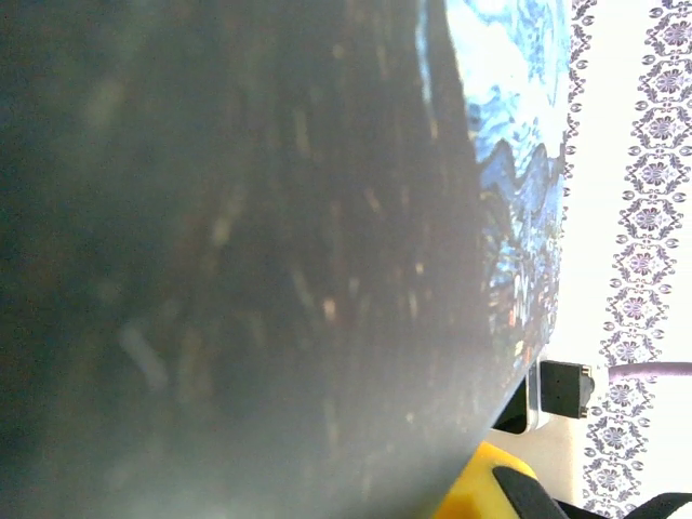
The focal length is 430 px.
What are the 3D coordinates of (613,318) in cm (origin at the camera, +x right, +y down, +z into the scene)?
(37.3, 7.5, 57.2)

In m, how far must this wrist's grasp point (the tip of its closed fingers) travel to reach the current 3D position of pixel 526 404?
0.129

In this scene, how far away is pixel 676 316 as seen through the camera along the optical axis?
542 mm

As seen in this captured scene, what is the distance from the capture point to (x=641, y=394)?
1.829 ft

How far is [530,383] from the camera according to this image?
19.0 centimetres

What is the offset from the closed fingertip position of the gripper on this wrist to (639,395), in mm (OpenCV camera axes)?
(399, 141, 465)

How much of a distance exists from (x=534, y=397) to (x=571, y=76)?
1.886ft

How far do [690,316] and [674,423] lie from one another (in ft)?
0.459

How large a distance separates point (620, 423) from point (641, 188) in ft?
1.038

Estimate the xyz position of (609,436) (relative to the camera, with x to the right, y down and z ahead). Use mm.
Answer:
(369, 236, 573)

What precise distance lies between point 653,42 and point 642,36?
0.016m

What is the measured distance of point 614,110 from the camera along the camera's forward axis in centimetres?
57.4

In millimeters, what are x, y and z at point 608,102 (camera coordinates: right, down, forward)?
(370, -221, 578)

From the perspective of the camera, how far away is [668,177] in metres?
0.547

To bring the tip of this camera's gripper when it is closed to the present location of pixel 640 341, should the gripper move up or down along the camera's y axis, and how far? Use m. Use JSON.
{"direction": "down", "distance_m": 0.069}

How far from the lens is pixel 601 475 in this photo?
576 millimetres

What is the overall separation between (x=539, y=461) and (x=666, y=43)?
0.623 metres

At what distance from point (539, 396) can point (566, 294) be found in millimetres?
467

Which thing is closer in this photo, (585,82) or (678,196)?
(678,196)

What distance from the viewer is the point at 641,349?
55.8cm

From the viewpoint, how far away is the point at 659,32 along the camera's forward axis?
0.553 metres

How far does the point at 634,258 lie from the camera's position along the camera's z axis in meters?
0.563
